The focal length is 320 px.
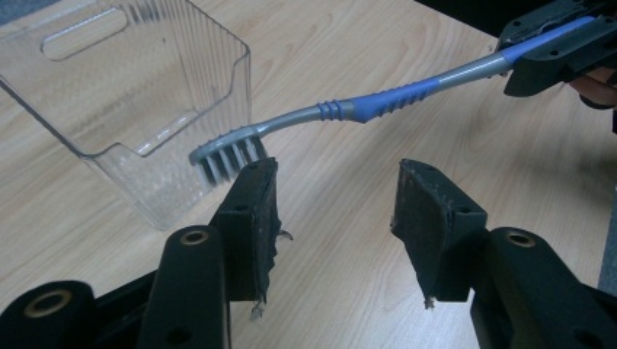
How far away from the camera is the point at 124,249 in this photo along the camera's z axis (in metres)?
0.23

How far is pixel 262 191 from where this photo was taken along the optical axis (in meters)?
0.08

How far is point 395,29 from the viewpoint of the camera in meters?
0.39

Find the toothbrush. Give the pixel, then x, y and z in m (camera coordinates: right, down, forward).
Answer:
[364,109], at (0.023, -0.027, 0.129)

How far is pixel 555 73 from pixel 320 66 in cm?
24.3

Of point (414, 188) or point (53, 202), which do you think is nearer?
point (414, 188)

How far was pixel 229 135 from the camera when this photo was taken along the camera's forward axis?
0.12 meters

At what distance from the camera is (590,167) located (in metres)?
0.30

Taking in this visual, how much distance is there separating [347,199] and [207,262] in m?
0.20

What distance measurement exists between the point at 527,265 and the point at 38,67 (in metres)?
0.25

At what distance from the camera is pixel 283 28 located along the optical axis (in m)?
0.37

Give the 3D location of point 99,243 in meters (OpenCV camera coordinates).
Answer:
(-0.151, 0.050, 0.227)

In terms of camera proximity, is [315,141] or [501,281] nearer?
[501,281]

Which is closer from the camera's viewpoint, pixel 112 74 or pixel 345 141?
pixel 112 74

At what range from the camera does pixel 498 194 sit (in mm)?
278

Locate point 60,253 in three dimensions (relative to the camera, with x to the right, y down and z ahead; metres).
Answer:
(-0.175, 0.056, 0.221)

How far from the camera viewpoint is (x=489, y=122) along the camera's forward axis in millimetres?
322

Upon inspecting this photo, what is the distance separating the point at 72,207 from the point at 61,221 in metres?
0.01
